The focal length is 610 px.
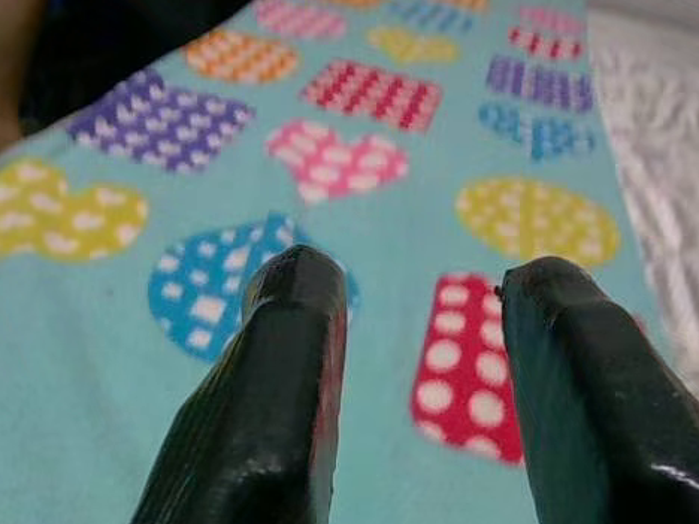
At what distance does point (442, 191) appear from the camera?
0.503 metres

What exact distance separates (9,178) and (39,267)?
0.105m

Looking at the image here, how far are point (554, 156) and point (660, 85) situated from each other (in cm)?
37.1

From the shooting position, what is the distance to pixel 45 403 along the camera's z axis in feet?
0.925

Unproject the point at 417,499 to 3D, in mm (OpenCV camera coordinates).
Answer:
(31, 106, 268)

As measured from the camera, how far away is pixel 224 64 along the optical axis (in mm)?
648

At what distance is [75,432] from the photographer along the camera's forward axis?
27.2cm

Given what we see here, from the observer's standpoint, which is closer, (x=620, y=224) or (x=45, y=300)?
(x=45, y=300)

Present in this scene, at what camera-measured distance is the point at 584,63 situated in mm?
860

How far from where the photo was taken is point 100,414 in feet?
0.923

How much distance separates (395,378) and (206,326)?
10.8cm

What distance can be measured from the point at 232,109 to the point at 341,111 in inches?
4.21

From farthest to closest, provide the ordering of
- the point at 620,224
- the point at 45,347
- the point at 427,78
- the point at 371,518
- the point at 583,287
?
1. the point at 427,78
2. the point at 620,224
3. the point at 45,347
4. the point at 371,518
5. the point at 583,287

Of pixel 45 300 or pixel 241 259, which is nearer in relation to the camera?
pixel 45 300

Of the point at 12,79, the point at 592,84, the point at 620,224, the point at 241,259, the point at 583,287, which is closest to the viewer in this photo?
the point at 583,287

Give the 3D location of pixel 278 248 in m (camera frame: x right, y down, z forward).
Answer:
(-0.047, -0.009, 0.412)

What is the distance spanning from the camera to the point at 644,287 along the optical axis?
435 mm

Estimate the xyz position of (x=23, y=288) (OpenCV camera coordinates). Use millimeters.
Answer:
(-180, 15, 341)

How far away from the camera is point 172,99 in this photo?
1.859 ft

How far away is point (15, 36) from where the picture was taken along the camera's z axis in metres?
0.905

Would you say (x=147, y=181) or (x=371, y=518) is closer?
(x=371, y=518)

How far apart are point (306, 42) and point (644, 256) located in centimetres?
47.5

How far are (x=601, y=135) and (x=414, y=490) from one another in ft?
1.711
